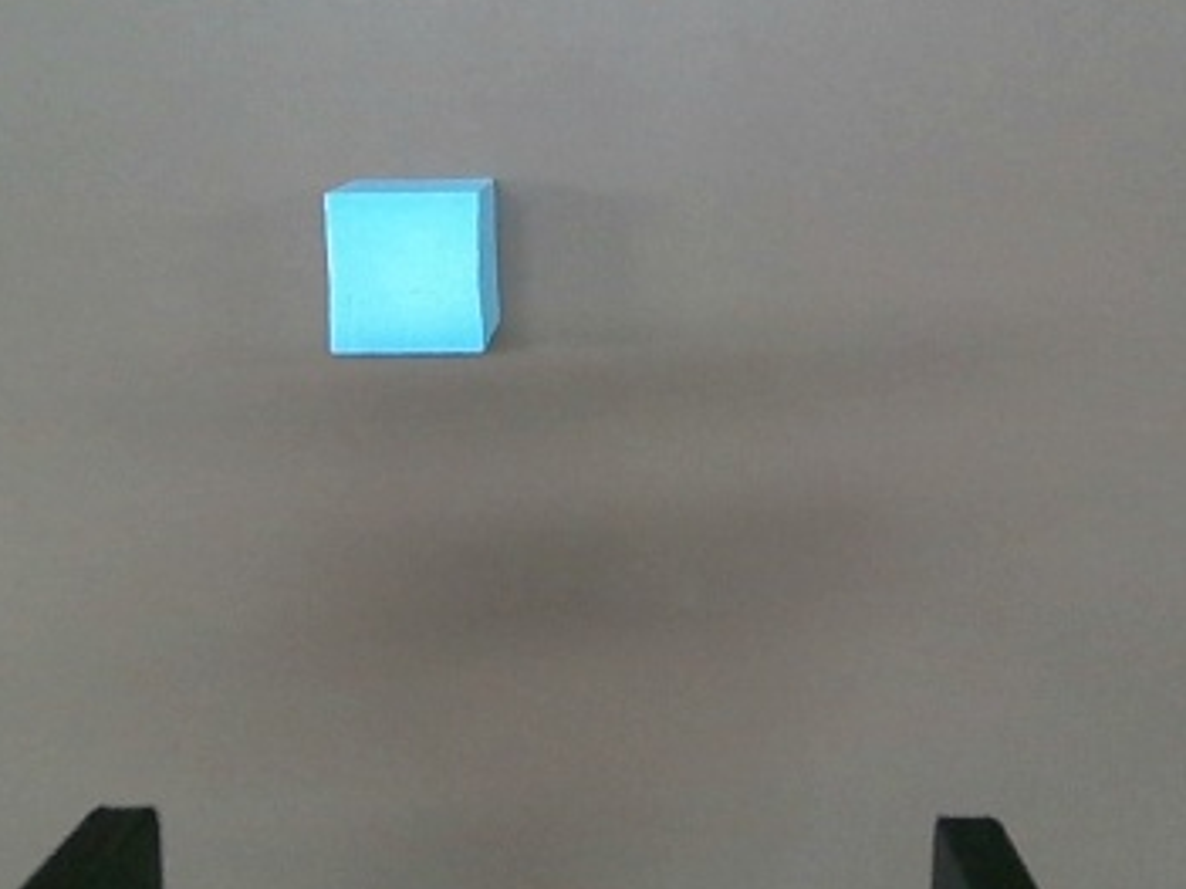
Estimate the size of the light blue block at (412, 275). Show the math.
Actual size ≈ 6.4 cm
Edges: (412, 180), (412, 353)
Apparent size = 353 - 180 = 173 px
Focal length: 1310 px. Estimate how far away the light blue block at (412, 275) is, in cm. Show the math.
Depth = focal length × actual size / apparent size = 1310 × 6.4 / 173 = 48.5 cm
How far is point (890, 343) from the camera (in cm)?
55.5
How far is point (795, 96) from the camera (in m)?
0.530
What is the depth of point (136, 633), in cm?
58.2
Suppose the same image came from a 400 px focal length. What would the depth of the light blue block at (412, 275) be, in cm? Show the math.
Depth = focal length × actual size / apparent size = 400 × 6.4 / 173 = 14.8 cm
